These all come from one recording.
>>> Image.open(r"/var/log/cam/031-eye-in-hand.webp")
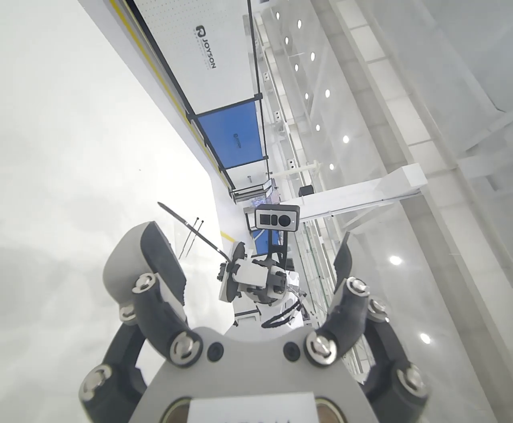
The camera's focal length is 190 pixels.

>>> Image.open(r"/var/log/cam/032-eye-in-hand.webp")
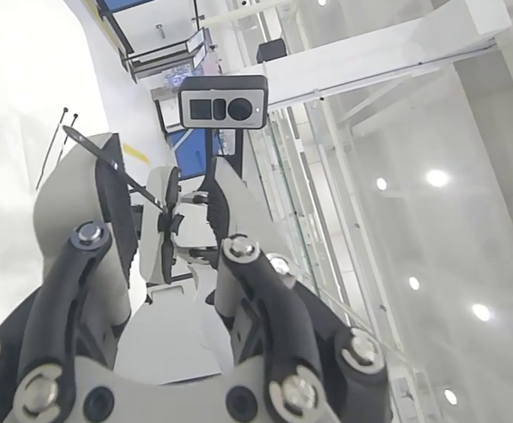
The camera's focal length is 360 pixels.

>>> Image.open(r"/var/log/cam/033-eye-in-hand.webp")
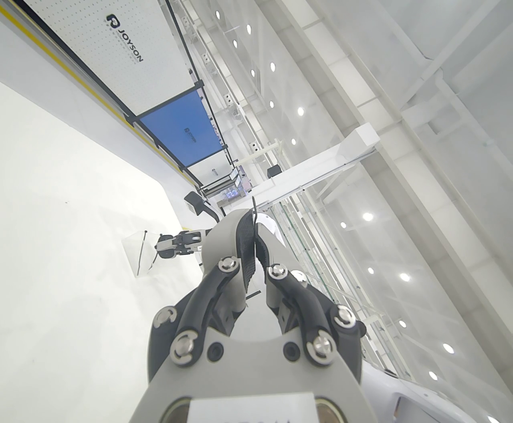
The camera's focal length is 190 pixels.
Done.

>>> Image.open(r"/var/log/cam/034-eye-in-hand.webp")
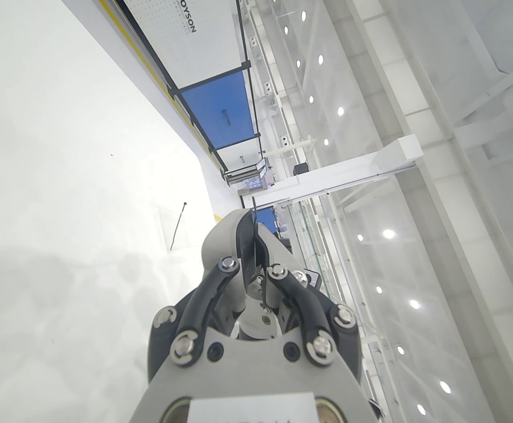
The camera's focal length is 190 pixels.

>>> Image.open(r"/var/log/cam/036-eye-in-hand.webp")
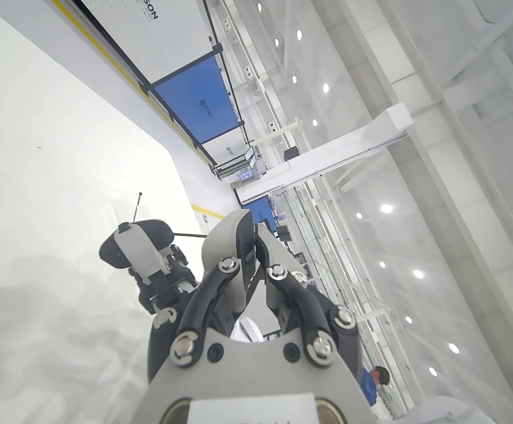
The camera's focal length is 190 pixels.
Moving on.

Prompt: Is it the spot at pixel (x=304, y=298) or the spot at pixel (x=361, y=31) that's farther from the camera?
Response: the spot at pixel (x=361, y=31)

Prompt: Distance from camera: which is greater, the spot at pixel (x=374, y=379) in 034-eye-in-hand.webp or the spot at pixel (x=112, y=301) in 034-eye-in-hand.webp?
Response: the spot at pixel (x=374, y=379) in 034-eye-in-hand.webp

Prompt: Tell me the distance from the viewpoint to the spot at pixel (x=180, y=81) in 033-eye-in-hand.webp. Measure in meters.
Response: 2.04m

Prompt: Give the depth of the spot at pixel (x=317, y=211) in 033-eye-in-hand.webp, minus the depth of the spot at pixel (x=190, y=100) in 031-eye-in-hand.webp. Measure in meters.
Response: 3.23m

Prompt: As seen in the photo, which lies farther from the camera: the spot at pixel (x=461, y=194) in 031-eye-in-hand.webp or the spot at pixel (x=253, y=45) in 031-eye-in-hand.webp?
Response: the spot at pixel (x=461, y=194) in 031-eye-in-hand.webp

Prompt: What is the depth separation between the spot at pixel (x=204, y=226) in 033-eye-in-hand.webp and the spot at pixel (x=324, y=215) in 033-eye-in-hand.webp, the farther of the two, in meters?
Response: 2.32m

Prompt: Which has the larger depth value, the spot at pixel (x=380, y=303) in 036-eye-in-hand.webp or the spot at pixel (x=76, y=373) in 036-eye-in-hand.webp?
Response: the spot at pixel (x=380, y=303) in 036-eye-in-hand.webp

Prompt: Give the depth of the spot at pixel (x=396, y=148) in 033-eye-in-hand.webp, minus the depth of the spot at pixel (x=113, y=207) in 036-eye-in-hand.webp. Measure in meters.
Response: 2.35m

